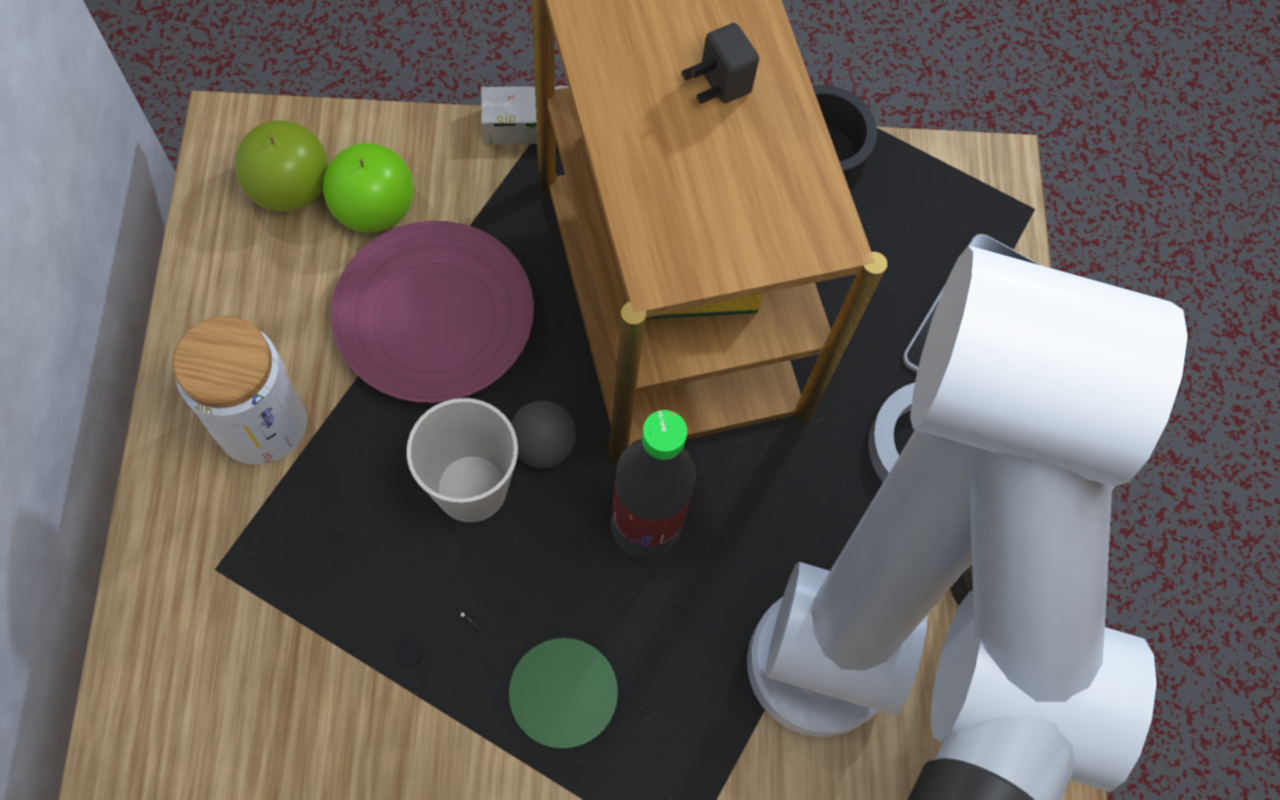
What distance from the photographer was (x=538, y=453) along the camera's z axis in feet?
3.453

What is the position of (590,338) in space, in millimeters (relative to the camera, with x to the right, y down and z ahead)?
(-44, -55, 1130)

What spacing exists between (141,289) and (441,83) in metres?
0.887

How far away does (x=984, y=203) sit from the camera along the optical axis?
121.7cm

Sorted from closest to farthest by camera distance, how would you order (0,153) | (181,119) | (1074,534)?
(1074,534), (0,153), (181,119)

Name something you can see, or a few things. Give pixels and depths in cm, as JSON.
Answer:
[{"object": "ball", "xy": [543, 434], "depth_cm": 104.8}, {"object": "cup", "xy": [463, 457], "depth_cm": 109.0}]

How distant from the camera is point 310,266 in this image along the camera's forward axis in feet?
3.789

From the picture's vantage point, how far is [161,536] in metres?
1.056

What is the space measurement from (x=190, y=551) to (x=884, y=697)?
57.4 cm

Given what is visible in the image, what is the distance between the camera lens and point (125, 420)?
126.2 centimetres

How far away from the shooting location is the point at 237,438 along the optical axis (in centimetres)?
101.6

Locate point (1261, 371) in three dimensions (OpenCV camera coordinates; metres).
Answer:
(0.952, -0.044, 1.945)

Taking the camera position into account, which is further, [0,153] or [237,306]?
[237,306]

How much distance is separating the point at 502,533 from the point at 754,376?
26.1cm

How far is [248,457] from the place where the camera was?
1.060m

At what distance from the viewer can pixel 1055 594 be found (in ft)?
2.075

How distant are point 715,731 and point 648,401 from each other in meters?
0.285

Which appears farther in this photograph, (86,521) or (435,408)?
(86,521)
